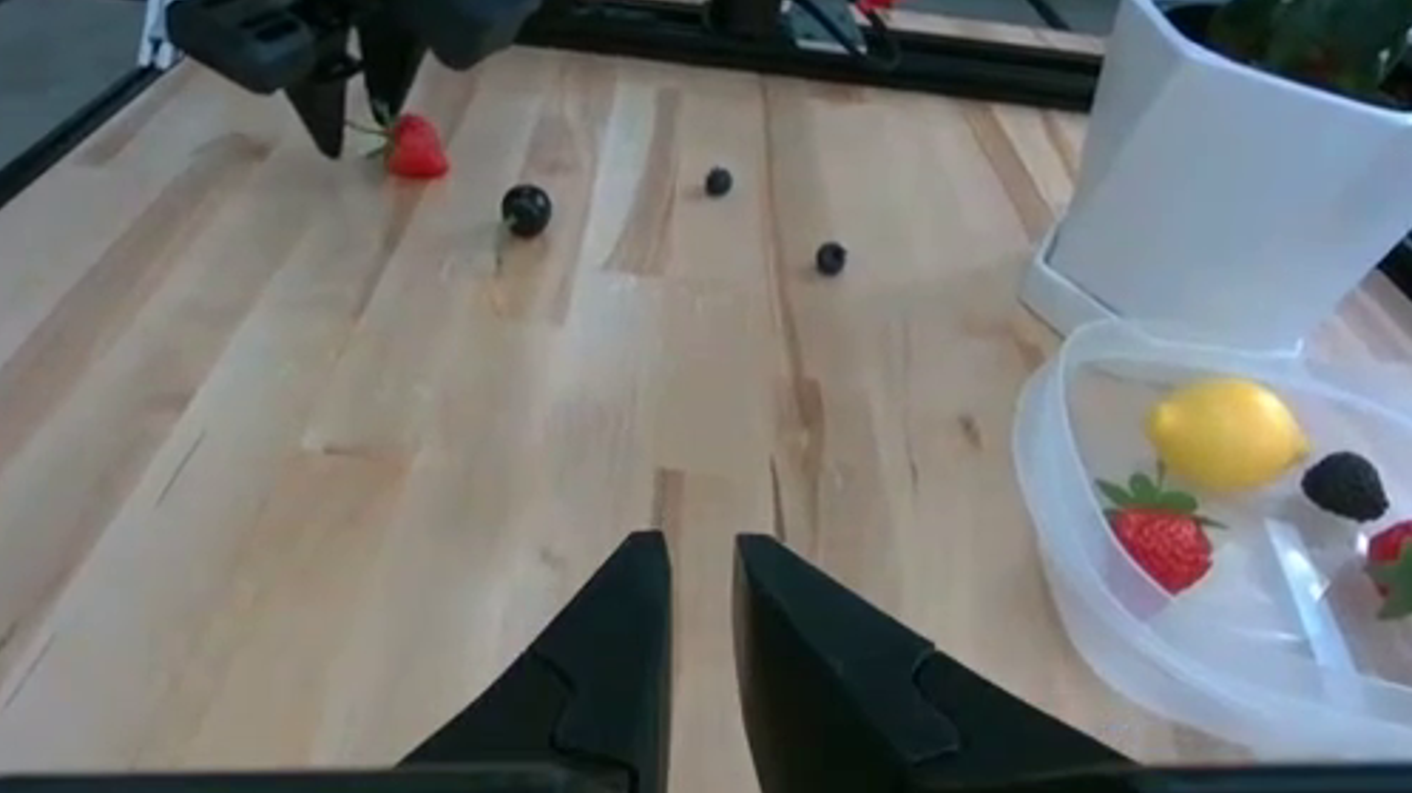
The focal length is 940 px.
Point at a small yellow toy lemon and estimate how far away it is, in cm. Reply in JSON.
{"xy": [1223, 430], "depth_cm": 34.2}
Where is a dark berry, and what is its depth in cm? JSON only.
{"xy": [1342, 487], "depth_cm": 34.6}
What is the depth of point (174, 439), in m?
0.333
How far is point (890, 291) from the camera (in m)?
0.455
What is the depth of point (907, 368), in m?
0.409
